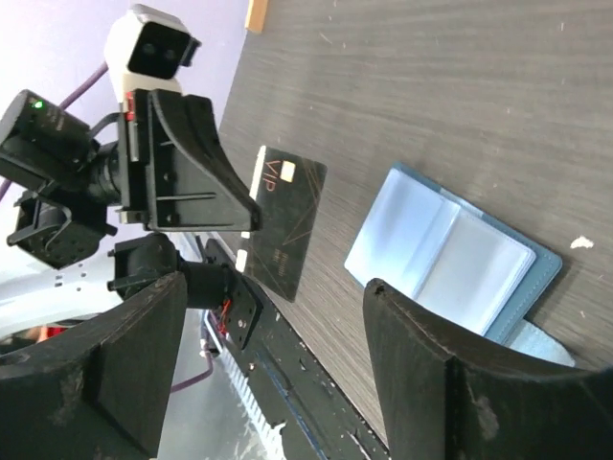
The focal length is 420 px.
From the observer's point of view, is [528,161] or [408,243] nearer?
[528,161]

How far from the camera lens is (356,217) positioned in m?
0.38

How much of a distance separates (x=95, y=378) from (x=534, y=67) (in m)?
0.29

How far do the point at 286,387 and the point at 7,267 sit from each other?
300 mm

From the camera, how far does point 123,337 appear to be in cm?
8.9

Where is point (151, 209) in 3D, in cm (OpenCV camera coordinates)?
(-11.0, -1.5, 28.9)

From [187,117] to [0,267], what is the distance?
0.836 feet

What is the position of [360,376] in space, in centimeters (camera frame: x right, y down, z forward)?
(4.4, 12.1, 34.5)

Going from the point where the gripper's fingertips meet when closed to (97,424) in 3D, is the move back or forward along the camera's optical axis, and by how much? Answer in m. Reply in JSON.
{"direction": "back", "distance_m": 0.073}

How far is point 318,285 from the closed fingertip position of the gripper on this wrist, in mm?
263

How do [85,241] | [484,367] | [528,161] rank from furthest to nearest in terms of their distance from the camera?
[85,241]
[528,161]
[484,367]

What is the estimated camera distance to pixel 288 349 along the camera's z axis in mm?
432

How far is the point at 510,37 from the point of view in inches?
11.03

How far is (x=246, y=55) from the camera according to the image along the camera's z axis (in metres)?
0.64

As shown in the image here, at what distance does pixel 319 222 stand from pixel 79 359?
0.36 meters

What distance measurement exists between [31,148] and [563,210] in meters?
0.35

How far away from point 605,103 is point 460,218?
3.84 inches

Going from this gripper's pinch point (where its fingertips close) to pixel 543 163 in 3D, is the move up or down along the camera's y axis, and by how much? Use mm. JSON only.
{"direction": "up", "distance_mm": 59}

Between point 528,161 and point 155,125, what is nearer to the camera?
point 528,161

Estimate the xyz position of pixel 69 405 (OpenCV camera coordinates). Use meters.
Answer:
(-0.039, 0.029, 0.066)

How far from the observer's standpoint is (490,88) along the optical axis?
0.940 ft

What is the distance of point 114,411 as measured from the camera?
8.4cm

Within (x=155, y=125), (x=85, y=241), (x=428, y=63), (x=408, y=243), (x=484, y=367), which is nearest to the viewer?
(x=484, y=367)

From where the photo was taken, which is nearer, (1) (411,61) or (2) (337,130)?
(1) (411,61)

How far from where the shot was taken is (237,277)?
53.4 cm

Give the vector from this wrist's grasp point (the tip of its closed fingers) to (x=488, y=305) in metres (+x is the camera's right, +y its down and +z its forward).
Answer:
(0.120, 0.025, 0.104)

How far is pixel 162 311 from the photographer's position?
119 millimetres
